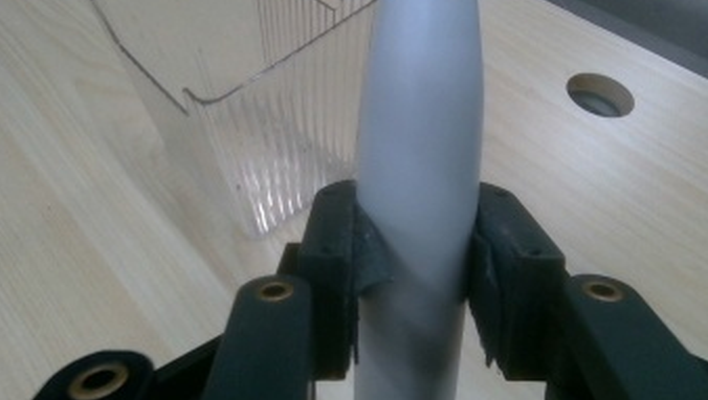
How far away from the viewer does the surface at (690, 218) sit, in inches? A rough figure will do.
Roughly 11 in
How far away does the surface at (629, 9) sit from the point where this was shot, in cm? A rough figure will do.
Roughly 167 cm
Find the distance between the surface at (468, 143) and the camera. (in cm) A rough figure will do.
Roughly 8 cm
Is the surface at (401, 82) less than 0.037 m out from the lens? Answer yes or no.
No
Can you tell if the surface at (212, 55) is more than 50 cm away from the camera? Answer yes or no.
No
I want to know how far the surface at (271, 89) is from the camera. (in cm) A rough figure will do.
Roughly 18 cm
